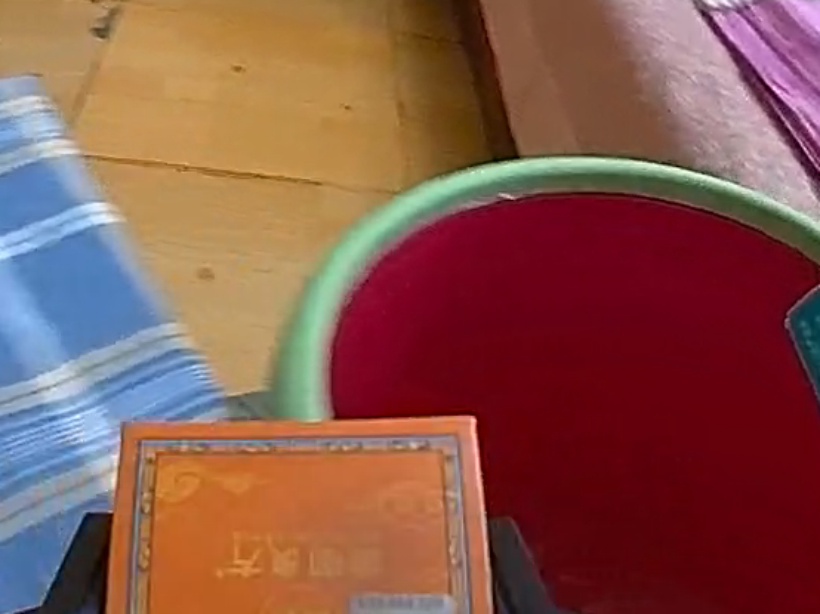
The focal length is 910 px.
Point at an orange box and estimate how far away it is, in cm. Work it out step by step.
Location: (301, 605)
Endpoints: (106, 602), (489, 596)
Span in the image = √((489 - 106)² + (602 - 596)²) = 383 px
Real span ≈ 4.3 cm
Distance = focal length · real span / span in the image = 910 · 4.3 / 383 = 10.2 cm
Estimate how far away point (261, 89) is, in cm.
144.6
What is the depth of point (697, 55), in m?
0.763
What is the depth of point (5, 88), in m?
0.386
